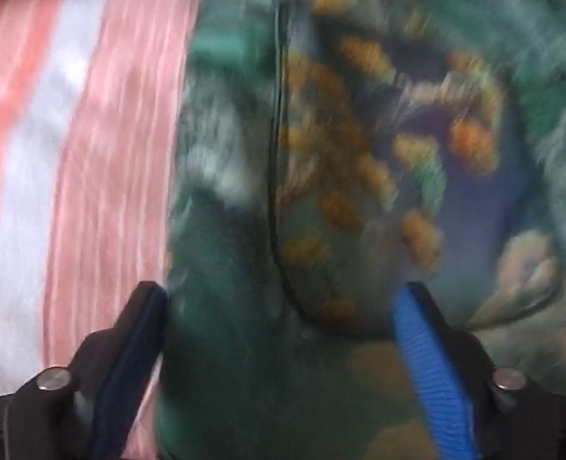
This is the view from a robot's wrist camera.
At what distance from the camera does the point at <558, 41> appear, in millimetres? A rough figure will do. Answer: around 255 millimetres
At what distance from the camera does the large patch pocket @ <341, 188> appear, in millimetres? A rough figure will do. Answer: around 165 millimetres
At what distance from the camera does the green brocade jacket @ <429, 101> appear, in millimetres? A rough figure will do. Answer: around 192 millimetres
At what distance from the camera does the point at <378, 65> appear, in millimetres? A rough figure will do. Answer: around 192 millimetres
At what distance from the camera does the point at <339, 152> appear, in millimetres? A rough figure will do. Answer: around 169 millimetres
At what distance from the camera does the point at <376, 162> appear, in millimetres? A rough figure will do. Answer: around 173 millimetres
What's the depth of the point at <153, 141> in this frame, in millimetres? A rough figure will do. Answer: around 185 millimetres
